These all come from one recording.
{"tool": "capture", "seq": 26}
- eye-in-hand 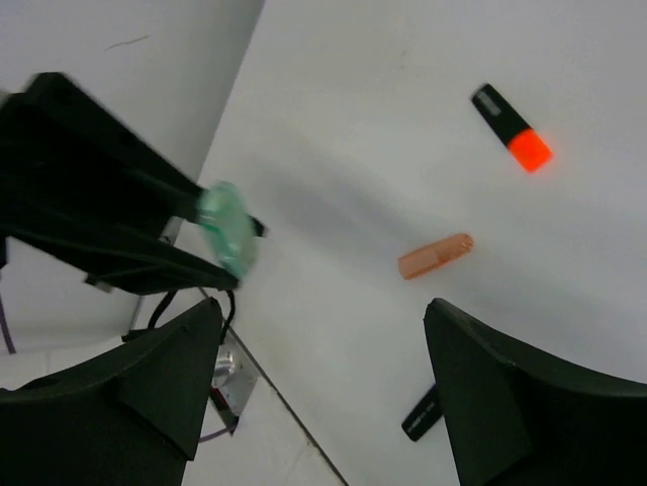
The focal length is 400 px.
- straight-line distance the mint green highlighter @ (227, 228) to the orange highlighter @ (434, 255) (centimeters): 27.2
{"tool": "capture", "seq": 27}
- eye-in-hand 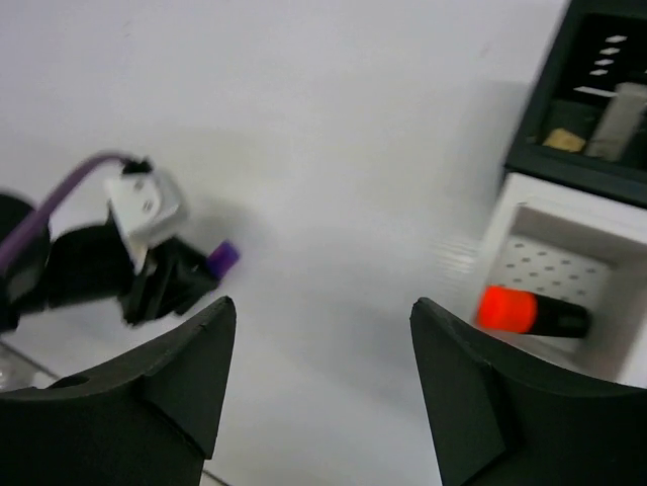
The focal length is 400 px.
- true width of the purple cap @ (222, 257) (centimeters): 2.5
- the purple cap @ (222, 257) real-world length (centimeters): 3.7
